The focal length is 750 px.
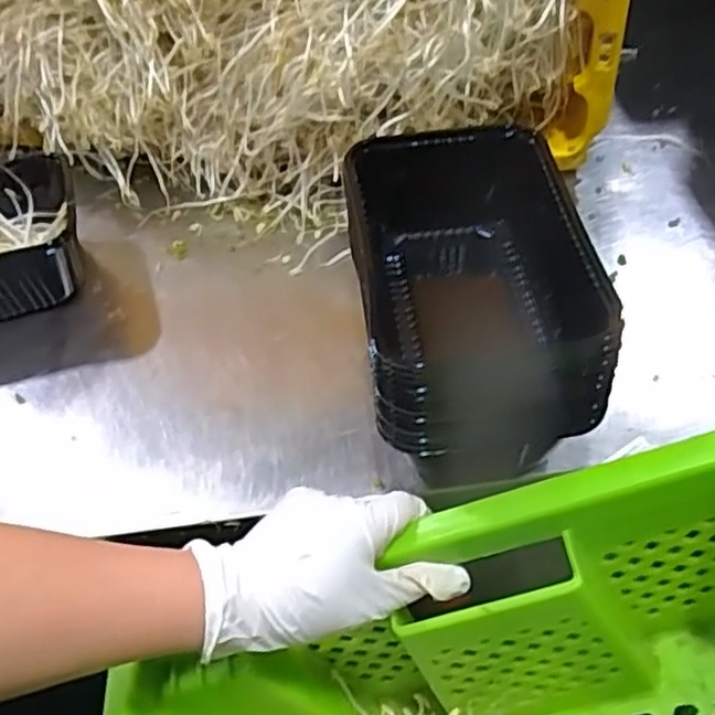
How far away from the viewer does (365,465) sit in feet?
1.481

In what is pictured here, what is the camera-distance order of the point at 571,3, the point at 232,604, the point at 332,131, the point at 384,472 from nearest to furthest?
the point at 232,604, the point at 384,472, the point at 571,3, the point at 332,131

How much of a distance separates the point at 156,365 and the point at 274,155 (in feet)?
0.672

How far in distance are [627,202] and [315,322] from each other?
0.263 m

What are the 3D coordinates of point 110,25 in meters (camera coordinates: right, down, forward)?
(-0.187, -0.251, 0.571)

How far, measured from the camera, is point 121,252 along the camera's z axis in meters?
0.596

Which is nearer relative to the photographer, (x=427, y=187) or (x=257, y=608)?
(x=257, y=608)

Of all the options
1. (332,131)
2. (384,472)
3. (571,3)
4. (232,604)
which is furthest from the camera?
(332,131)

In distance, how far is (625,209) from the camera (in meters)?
0.579

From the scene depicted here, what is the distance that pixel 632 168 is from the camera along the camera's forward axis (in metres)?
0.610

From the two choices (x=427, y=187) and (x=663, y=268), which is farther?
(x=663, y=268)

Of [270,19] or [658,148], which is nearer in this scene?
[270,19]

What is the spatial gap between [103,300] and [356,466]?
0.238m

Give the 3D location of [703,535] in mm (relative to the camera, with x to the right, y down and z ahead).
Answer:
(178, 92, 387)

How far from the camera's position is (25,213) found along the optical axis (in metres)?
0.585

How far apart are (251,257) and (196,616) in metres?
0.307

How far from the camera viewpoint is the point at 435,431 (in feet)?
1.213

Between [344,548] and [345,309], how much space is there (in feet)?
0.692

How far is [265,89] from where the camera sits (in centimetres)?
55.0

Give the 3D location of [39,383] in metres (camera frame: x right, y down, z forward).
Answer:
(-0.215, 0.017, 0.509)

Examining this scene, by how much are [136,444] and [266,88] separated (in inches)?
10.67

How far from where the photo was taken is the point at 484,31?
52.7cm

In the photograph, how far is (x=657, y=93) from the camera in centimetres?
66.7
